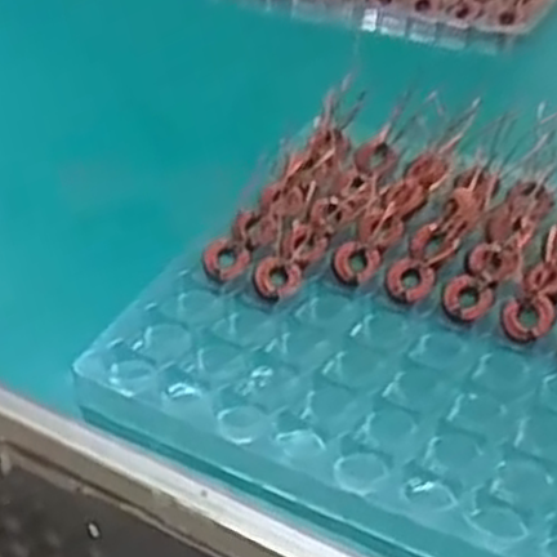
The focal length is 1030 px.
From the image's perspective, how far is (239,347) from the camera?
1.825 feet

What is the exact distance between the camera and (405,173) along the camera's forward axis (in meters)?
0.659

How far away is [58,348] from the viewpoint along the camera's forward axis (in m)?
0.570

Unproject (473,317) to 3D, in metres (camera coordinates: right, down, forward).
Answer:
(0.105, 0.022, 0.570)

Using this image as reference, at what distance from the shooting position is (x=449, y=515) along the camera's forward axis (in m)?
0.475

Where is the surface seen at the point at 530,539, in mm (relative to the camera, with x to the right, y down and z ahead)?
(113, 118, 466)

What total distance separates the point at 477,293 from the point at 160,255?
0.191 m

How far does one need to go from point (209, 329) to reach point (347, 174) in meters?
0.157

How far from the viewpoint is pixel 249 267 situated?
1.972ft

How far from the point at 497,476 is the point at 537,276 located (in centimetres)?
14.0

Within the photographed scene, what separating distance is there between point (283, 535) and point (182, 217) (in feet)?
0.835

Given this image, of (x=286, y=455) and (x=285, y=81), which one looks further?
(x=285, y=81)

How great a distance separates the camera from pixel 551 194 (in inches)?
24.84

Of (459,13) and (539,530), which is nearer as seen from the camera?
(539,530)

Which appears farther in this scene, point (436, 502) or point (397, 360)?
point (397, 360)

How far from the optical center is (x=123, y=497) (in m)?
0.504

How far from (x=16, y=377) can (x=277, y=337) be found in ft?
0.479

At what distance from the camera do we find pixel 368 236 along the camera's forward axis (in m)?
0.623

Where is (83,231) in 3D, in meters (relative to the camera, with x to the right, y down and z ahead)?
(-0.127, -0.031, 0.665)

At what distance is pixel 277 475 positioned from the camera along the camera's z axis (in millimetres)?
496

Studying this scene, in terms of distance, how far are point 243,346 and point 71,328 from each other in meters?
0.104

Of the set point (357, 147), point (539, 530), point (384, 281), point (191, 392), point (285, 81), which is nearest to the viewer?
point (539, 530)

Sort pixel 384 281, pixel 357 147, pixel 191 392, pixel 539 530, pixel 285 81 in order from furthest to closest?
pixel 285 81 > pixel 357 147 > pixel 384 281 > pixel 191 392 > pixel 539 530
